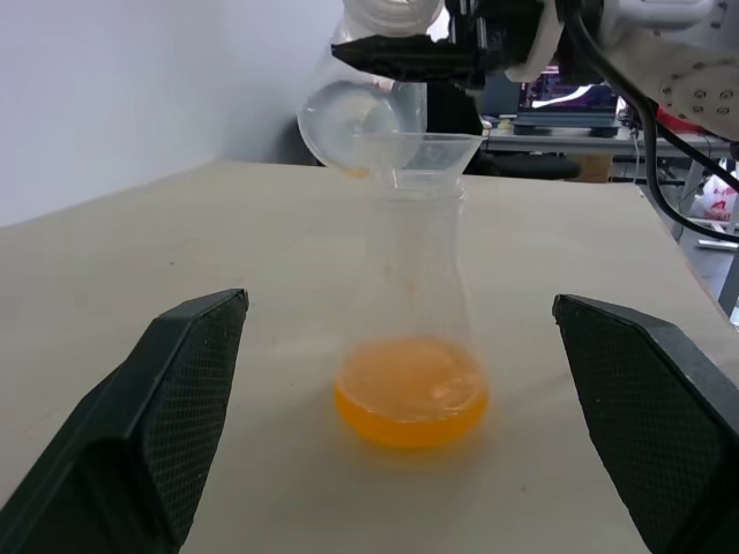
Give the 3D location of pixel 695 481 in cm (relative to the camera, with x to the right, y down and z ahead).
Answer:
(4.4, 2.8, 6.1)

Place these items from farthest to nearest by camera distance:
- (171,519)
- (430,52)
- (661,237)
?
(661,237)
(430,52)
(171,519)

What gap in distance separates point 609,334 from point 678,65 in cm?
24.1

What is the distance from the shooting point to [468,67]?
247 millimetres

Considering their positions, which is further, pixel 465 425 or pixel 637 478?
pixel 465 425

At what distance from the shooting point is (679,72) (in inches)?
9.67

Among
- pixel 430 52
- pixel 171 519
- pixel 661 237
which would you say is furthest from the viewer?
pixel 661 237

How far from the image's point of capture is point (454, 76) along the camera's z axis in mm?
253

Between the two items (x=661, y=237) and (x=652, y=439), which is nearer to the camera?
(x=652, y=439)

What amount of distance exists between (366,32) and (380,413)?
218 mm

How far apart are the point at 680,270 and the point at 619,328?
450 millimetres

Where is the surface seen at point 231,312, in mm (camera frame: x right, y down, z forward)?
(-28, 7, 93)

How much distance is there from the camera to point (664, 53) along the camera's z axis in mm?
243

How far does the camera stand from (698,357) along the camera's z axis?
6.8cm

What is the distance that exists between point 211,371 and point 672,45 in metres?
0.28

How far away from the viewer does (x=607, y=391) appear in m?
0.08

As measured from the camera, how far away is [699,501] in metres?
0.06

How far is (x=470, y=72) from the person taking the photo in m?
0.25

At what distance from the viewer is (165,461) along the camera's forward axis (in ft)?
0.21

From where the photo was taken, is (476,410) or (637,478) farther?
(476,410)

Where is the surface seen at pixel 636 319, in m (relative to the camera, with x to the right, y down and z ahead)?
(0.046, 0.007, 0.078)

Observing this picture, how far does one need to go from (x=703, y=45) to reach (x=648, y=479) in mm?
260

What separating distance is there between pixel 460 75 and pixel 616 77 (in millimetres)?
80
